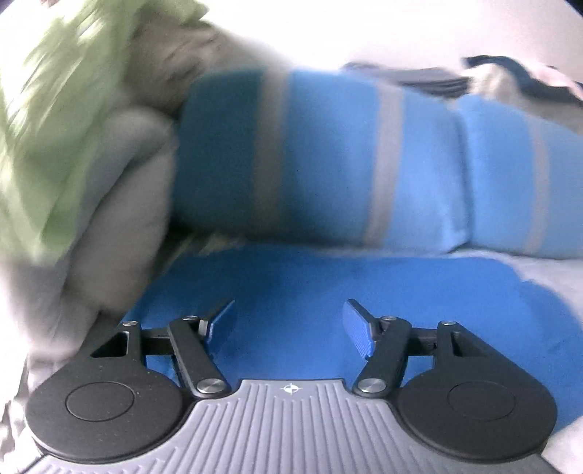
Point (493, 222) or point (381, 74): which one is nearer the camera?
Of point (493, 222) and point (381, 74), the shallower in depth is point (493, 222).
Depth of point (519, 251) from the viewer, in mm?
The camera depth at point (519, 251) is 422 mm.
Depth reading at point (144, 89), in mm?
The estimated depth of point (144, 89) from the camera is 458 mm.
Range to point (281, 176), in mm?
Point (281, 176) is at a depth of 435 mm.
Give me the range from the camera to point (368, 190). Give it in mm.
Point (368, 190) has a depth from the camera of 436 mm.
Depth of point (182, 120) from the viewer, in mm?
From the viewpoint of this photo, point (182, 120) is 467 mm away.
